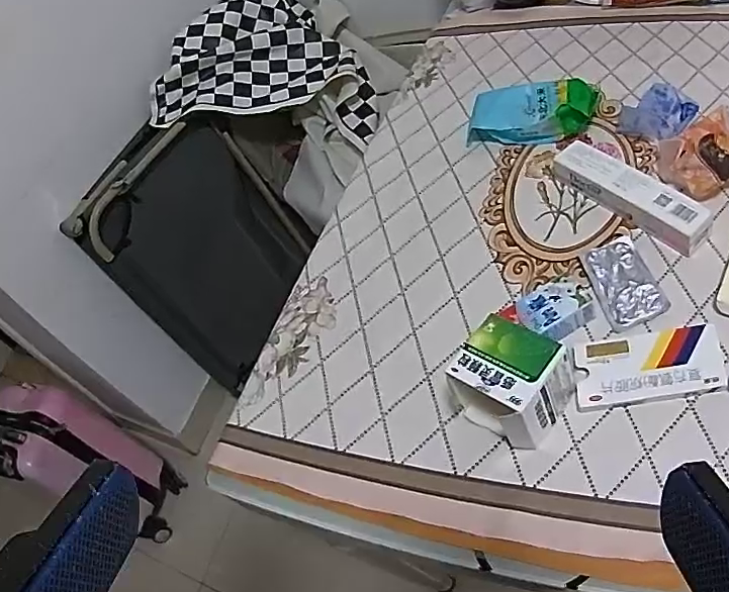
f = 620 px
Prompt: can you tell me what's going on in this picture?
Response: a gripper is over a table with a patterned cloth, with some small boxes, a silver blister pack and plastic packets on it, and a folded dark frame and a pink suitcase off to the left.

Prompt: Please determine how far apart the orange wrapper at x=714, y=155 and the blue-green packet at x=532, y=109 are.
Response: 27.9 centimeters

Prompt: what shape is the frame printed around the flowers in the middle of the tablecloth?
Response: it's an oval with curly, ornate edges.

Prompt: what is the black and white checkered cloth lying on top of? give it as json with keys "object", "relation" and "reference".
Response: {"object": "black and white checkered cloth", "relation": "on", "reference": "dark folded frame"}

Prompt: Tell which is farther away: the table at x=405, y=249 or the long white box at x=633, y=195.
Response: the table

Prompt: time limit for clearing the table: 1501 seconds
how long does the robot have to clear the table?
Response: 1501 seconds

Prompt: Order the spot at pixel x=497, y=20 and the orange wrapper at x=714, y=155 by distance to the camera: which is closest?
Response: the orange wrapper at x=714, y=155

